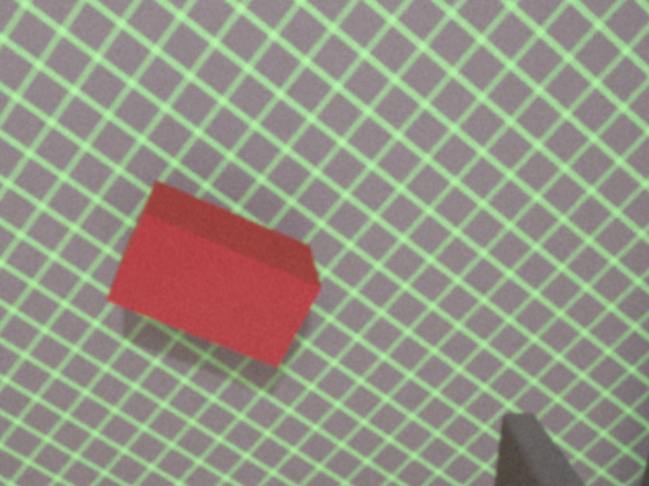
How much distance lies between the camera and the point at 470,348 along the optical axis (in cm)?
22.2

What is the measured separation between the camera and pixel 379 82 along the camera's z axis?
186 mm

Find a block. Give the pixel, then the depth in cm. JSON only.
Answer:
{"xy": [215, 275], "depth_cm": 17.3}

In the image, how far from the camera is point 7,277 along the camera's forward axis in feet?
0.637

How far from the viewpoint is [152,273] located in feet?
0.559

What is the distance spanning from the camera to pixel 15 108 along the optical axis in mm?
176

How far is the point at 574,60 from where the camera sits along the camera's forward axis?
19.1cm

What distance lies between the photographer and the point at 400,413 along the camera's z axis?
229 millimetres

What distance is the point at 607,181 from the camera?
0.676 ft
